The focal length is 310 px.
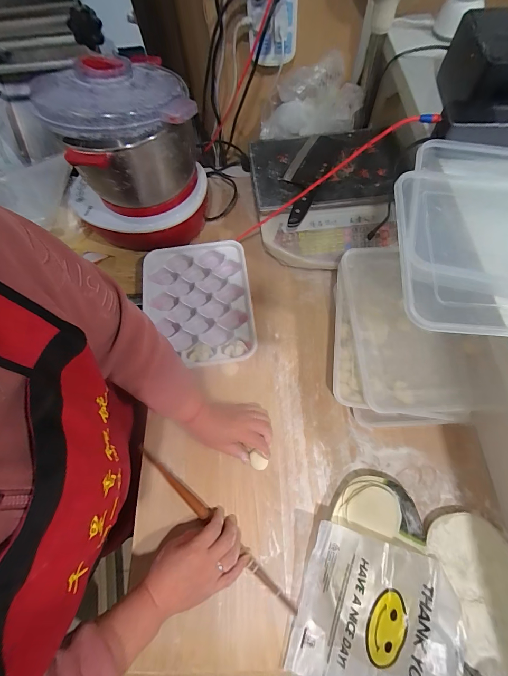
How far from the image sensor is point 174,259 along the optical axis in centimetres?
68.0

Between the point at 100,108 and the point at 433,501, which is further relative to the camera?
the point at 433,501

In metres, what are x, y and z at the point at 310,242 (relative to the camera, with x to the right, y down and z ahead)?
(0.115, -0.195, 0.629)

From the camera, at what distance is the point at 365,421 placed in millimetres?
514

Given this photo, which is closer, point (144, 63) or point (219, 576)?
point (219, 576)

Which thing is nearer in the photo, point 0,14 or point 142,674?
point 142,674

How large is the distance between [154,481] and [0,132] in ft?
2.882

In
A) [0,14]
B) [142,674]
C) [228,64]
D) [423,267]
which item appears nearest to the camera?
[423,267]

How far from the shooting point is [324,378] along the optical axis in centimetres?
59.2

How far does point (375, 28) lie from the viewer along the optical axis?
1.962 ft

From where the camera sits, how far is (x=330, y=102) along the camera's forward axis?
0.669 metres

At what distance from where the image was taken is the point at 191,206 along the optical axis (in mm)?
651

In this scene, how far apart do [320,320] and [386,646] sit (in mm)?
497

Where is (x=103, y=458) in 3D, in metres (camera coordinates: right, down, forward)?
(-0.149, 0.119, 0.304)

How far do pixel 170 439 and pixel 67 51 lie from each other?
0.754 m

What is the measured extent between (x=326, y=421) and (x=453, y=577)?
0.902ft

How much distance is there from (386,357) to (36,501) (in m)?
0.485

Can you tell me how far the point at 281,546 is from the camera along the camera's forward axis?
485 mm

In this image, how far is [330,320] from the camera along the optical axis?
0.628 m

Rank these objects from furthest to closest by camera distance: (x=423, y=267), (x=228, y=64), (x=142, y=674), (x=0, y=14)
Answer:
(x=228, y=64)
(x=0, y=14)
(x=142, y=674)
(x=423, y=267)

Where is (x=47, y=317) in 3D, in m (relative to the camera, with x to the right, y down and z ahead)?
(-0.154, -0.016, 0.231)

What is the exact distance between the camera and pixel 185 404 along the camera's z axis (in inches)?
19.09

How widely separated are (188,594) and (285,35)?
930 mm
